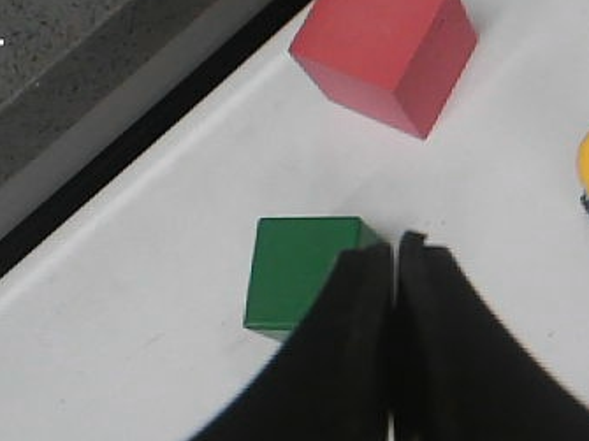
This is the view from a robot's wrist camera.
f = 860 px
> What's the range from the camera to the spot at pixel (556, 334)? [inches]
14.8 inches.
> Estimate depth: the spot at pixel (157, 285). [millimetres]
462 millimetres.
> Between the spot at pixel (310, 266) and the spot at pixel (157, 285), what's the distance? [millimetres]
115 millimetres.
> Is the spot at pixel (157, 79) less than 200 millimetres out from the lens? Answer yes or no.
No.
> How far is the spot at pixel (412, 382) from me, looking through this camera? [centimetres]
9.9 centimetres.
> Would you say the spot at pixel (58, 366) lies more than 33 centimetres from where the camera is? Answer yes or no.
Yes.
